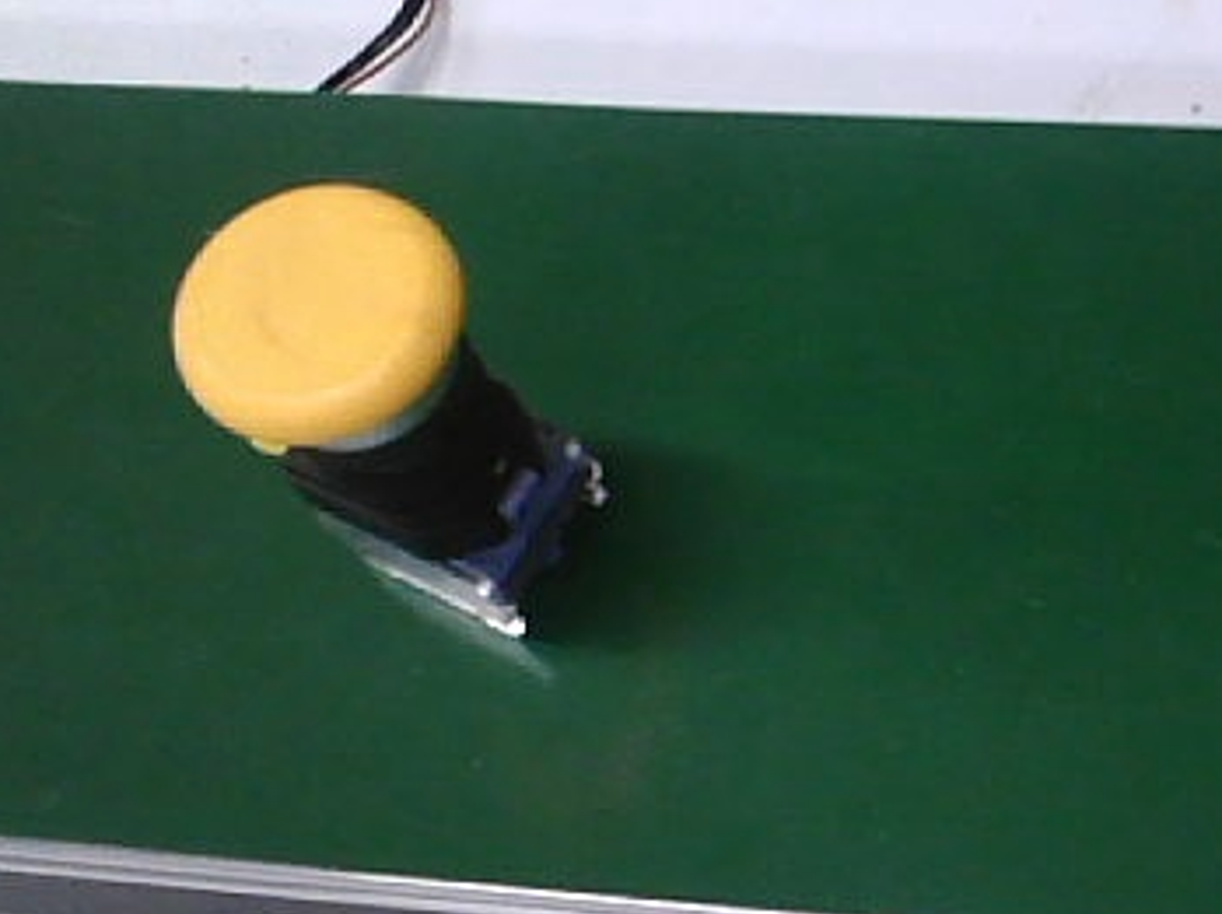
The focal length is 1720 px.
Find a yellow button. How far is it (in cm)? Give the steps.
Location: (323, 306)
Edges: (176, 315), (460, 315)
Size in the image = 460 − 176 = 284 px
Actual size ≈ 3.4 cm
Depth = focal length × actual size / size in the image = 1720 × 3.4 / 284 = 20.6 cm
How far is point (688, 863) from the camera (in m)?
0.27
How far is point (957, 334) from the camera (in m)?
0.30
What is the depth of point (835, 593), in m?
0.28
